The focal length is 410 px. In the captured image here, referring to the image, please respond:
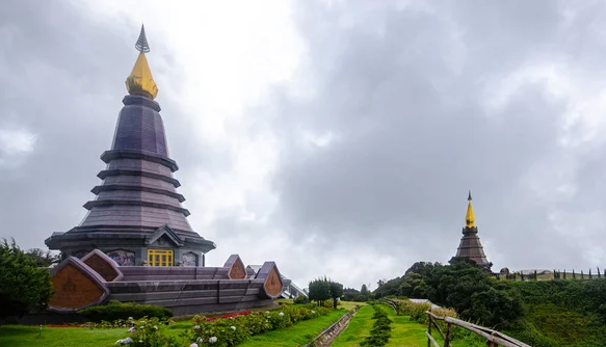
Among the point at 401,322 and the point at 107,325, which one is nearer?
the point at 107,325

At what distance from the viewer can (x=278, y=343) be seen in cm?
1312

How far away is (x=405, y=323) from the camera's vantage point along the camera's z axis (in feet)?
65.8

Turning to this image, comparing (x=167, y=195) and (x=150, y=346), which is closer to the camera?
(x=150, y=346)

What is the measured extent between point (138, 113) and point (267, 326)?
21157 millimetres

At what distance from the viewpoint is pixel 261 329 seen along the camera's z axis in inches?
583

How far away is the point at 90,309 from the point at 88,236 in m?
9.02

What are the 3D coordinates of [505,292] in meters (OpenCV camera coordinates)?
(14.89, 8.75, 30.22)

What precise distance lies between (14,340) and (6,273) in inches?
71.2

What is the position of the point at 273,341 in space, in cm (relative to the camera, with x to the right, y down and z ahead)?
(-95, 549, 1350)

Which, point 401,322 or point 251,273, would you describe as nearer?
point 401,322

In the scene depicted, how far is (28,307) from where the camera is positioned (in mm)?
12658

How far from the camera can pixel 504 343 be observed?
506cm

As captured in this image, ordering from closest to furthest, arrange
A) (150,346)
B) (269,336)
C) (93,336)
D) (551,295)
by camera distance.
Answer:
(150,346) → (93,336) → (269,336) → (551,295)

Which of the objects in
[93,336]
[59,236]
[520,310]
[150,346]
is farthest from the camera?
[520,310]

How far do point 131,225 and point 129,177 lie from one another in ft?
12.9

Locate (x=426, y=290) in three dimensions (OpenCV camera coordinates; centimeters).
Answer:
(1175, 1111, 3915)

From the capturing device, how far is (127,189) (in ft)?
90.0

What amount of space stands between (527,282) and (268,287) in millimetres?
28944

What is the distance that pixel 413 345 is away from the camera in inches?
518

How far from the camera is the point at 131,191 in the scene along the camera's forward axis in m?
27.4

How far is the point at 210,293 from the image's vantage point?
22.0m

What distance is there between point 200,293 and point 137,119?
48.9 feet
